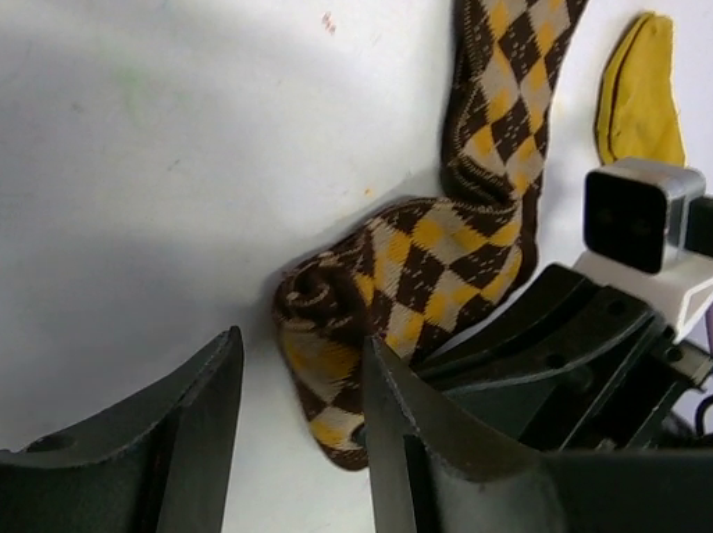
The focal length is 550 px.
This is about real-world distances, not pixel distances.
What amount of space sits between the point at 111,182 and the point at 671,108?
0.384 metres

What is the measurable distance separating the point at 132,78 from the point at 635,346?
0.635 feet

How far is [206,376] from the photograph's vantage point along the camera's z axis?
4.16 inches

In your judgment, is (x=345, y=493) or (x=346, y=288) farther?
(x=345, y=493)

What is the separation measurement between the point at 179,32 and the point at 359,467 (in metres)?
0.159

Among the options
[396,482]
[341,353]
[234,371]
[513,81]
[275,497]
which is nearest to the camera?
[396,482]

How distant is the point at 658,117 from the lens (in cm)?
36.5

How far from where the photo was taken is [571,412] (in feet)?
0.699

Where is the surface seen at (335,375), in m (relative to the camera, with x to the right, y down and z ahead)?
(-0.007, 0.033, 0.165)

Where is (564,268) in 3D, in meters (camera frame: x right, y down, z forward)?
(0.090, 0.001, 0.241)

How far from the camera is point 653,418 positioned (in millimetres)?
212

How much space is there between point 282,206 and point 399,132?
57mm

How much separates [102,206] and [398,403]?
8.3 cm

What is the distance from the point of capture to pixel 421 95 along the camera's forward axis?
200 mm

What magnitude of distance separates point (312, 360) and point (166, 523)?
0.089m

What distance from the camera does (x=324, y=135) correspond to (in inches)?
6.69

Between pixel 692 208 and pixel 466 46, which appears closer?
pixel 466 46

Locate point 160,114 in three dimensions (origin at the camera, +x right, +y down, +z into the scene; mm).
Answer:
(-47, -37, 129)

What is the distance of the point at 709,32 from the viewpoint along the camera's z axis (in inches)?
17.04

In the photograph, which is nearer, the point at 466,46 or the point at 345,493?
the point at 466,46

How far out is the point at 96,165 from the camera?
0.121 meters

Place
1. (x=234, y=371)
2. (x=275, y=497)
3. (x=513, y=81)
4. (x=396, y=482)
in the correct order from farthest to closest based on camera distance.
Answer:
(x=513, y=81) → (x=275, y=497) → (x=234, y=371) → (x=396, y=482)

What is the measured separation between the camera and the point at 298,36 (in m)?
0.153
